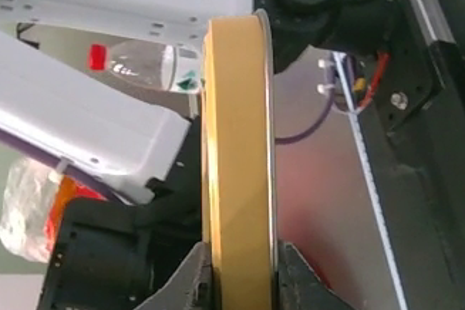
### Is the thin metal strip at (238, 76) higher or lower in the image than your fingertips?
higher

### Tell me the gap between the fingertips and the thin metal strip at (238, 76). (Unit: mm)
66 millimetres

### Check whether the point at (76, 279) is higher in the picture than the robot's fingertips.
no

